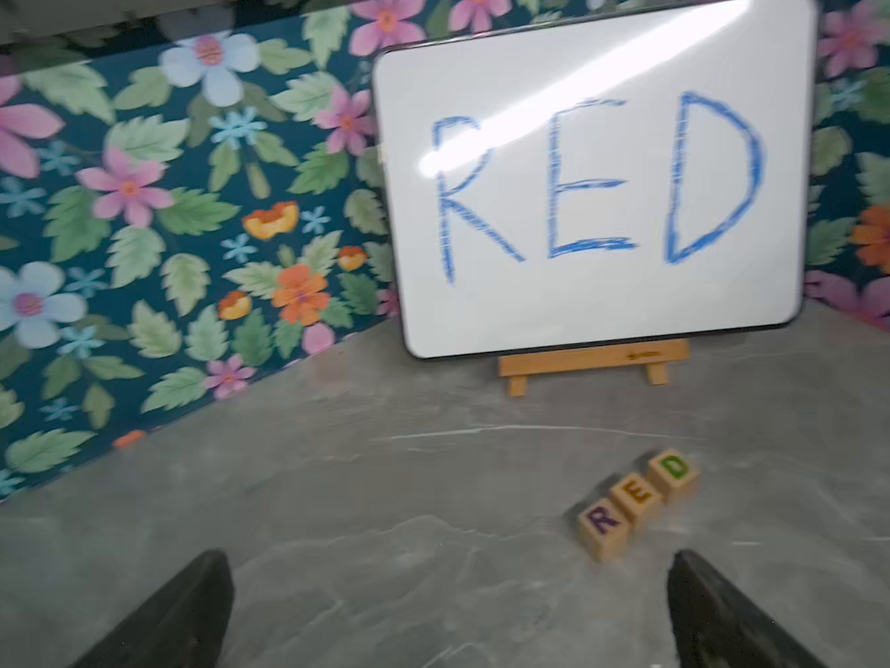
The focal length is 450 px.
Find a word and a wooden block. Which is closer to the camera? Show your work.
Word: pixel (447, 205), depth ≈ 46.4 cm
Wooden block: pixel (603, 524), depth ≈ 36.0 cm
Compare the depths: 36.0 < 46.4
Answer: wooden block
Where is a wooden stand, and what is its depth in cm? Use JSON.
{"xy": [661, 352], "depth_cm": 46.7}
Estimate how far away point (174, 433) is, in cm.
52.8
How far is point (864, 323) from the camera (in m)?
0.536
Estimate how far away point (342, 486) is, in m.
0.446
